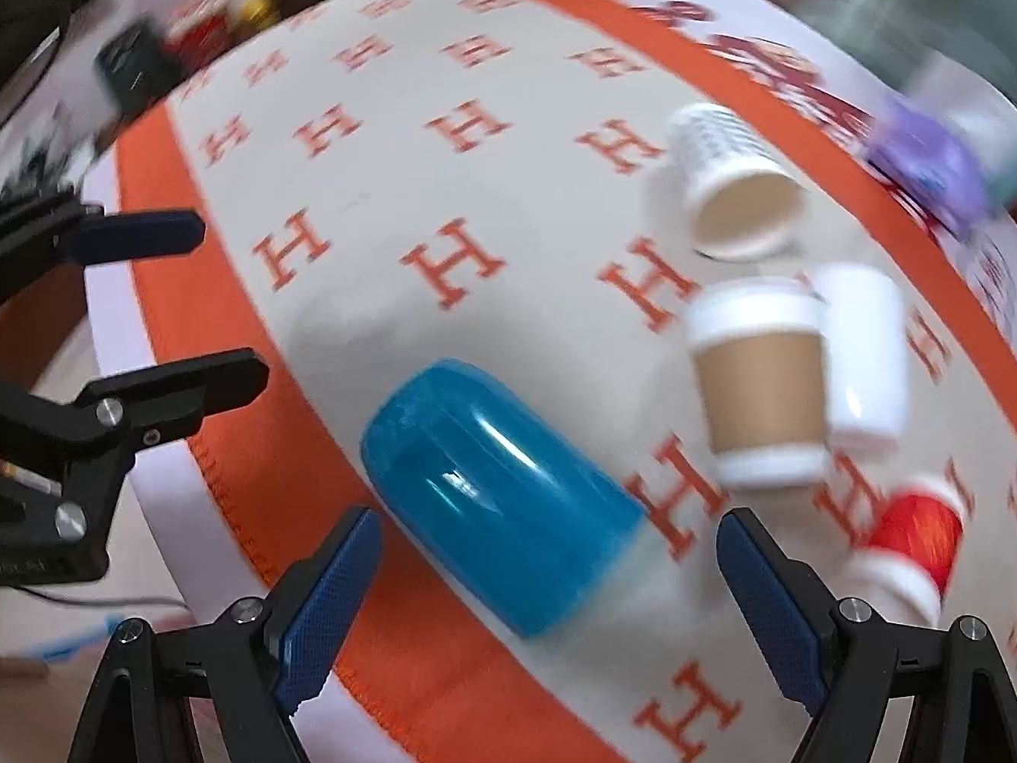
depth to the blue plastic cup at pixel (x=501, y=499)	16.5 cm
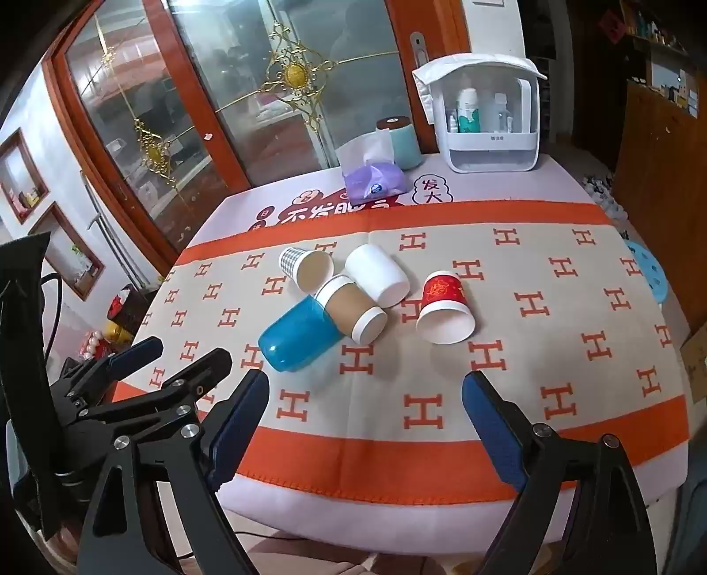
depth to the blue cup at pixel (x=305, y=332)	36.0 cm
